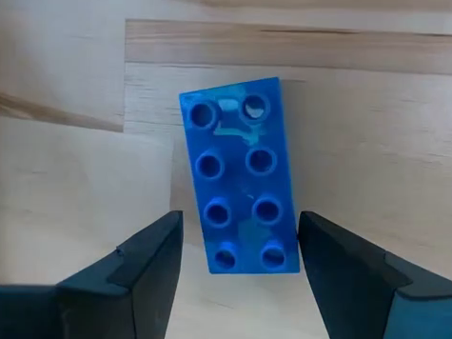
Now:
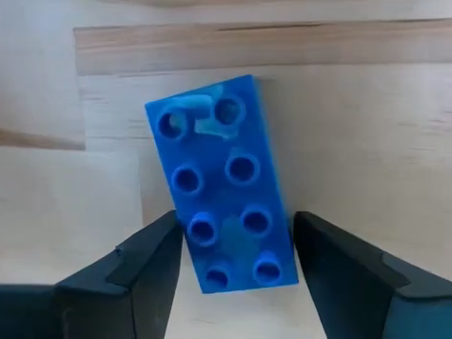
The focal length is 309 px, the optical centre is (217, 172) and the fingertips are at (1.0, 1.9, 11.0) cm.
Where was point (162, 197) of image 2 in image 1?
[187, 181]
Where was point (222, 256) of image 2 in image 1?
[232, 239]
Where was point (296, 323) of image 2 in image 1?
[296, 309]
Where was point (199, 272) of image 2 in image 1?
[209, 253]
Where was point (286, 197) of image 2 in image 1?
[298, 191]
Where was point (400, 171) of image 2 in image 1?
[415, 174]
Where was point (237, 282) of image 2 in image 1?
[243, 265]
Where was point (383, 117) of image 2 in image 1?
[405, 123]
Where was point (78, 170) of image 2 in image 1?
[114, 151]
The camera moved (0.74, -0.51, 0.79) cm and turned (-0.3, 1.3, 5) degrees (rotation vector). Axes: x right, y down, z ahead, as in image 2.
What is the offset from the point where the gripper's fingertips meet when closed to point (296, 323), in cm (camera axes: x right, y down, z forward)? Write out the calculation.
In image 1: (296, 309)
Lens distortion: small
Corrected for the turn = (296, 309) rotated by (0.3, -1.3, -5) degrees = (300, 299)
Disparity in y = 299 - 323 = -24 px
Pixels from centre = 299 - 172 = 127 px
Depth = (focal length · move down - pixels from centre · move ahead) / disparity = (309 · (-0.51) - 127 · 0.79) / (-24) = (-157.59 - 100.33) / (-24) = -257.92 / (-24) = 10.7 cm
Right of the camera = (x - centre x) · depth / focal length = (296 - 217) · 10.7 / 309 = 2.7 cm
Down from the camera = (y - centre y) · depth / focal length = (323 - 172) · 10.7 / 309 = 5.2 cm
From the fingertips = (right, down, depth) - fingertips = (2.7, 5.2, 10.7) - (1.0, 1.9, 11.0) = (1.7, 3.3, -0.3) cm
Between the fingers? no
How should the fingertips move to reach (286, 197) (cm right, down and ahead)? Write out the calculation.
In image 1: (298, 191)
Lens distortion: small
Corrected for the turn = (298, 191) rotated by (0.3, -1.3, -5) degrees = (292, 182)
Disparity in y = 182 - 197 = -15 px
Pixels from centre = 182 - 172 = 10 px
Depth = (focal length · move down - pixels from centre · move ahead) / disparity = (309 · (-0.51) - 10 · 0.79) / (-15) = (-157.59 - 7.9) / (-15) = -165.49 / (-15) = 11.0 cm
Right of the camera = (x - centre x) · depth / focal length = (286 - 217) · 11.0 / 309 = 2.5 cm
Down from the camera = (y - centre y) · depth / focal length = (197 - 172) · 11.0 / 309 = 0.9 cm
From the fingertips = (right, down, depth) - fingertips = (2.5, 0.9, 11.0) - (1.0, 1.9, 11.0) = (1.5, -1.0, 0.0) cm
Between the fingers? yes
